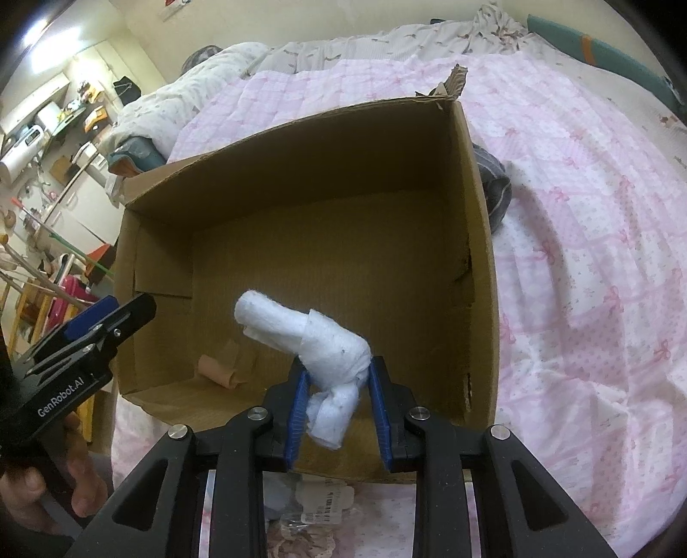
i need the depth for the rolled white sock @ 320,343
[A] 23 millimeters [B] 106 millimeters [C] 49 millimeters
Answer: B
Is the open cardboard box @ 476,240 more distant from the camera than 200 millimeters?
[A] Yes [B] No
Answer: B
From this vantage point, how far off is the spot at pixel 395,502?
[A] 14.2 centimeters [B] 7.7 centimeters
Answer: A
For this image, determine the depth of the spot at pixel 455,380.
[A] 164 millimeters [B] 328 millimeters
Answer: A
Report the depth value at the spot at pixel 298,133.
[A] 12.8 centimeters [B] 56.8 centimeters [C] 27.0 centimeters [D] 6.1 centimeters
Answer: A
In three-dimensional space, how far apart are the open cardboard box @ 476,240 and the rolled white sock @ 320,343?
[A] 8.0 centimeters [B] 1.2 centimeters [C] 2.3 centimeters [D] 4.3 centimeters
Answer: A
